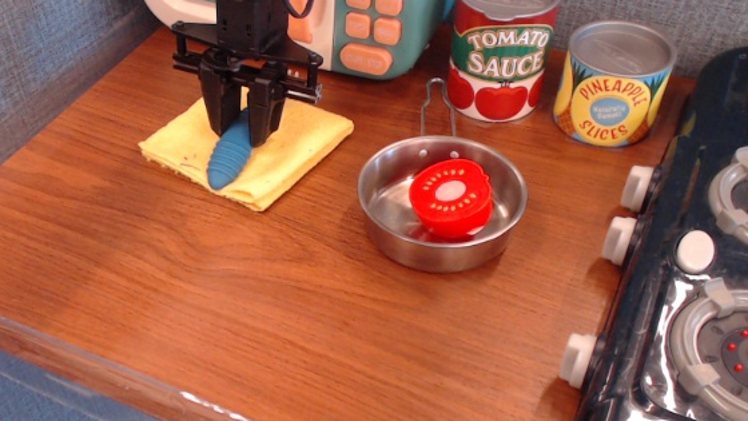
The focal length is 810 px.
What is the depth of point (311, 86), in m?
0.500
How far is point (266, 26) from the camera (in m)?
0.493
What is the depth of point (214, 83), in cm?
51.4
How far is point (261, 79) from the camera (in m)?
0.499
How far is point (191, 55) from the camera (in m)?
0.525
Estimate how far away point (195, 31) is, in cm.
51.2
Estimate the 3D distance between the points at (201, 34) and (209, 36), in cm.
0.6
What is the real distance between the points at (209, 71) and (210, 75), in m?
0.003
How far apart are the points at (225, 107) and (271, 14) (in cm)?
7.0
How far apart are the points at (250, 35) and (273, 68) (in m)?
0.025
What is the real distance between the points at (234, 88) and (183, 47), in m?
0.042
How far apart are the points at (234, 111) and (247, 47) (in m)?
0.063
